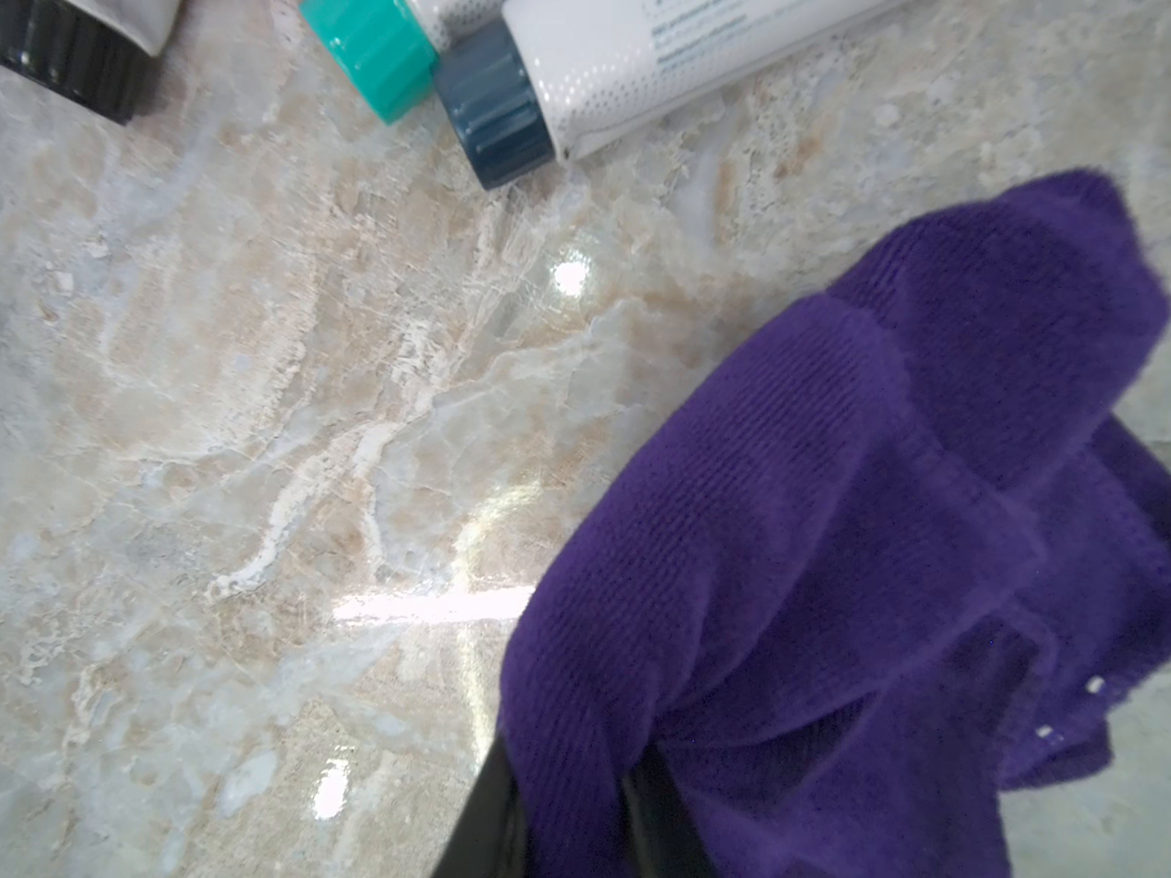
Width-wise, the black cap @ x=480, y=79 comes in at 1.9 centimetres.
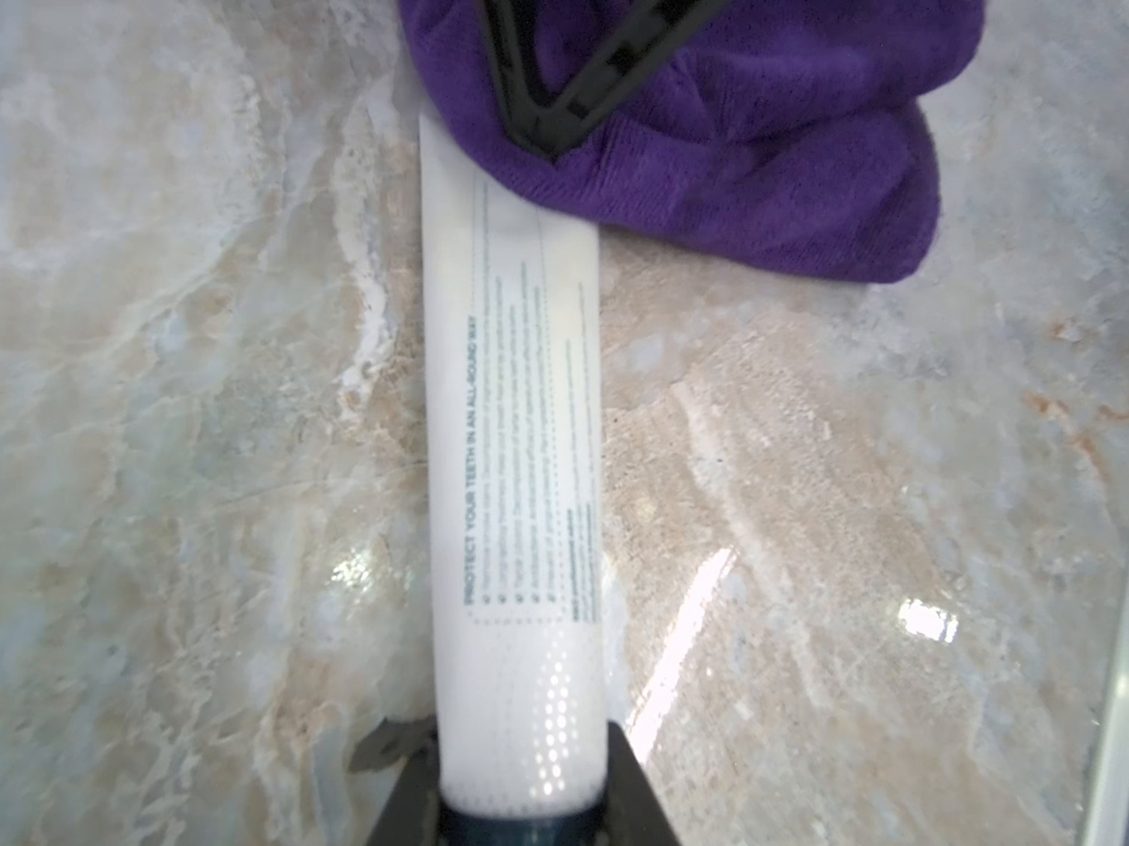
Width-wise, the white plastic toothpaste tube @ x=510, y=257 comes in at 3.4 centimetres.
